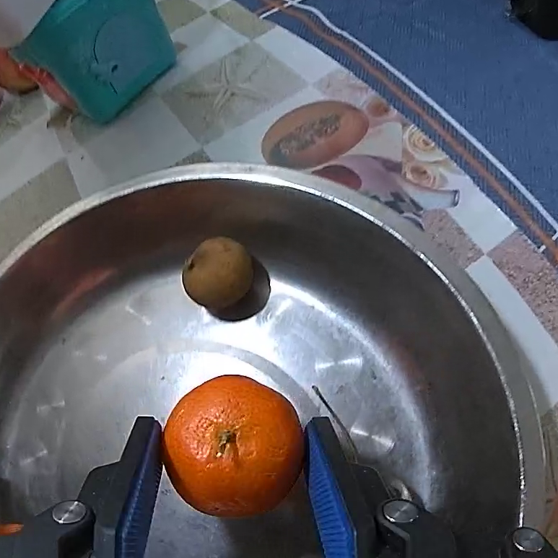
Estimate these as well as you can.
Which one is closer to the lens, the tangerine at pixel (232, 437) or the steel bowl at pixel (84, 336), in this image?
tangerine
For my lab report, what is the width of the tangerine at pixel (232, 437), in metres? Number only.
0.037
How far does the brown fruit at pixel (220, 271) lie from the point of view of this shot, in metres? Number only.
0.159
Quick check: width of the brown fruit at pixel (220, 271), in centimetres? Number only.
2.5
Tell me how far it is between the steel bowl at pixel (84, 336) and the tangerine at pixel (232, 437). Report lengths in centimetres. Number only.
10.7
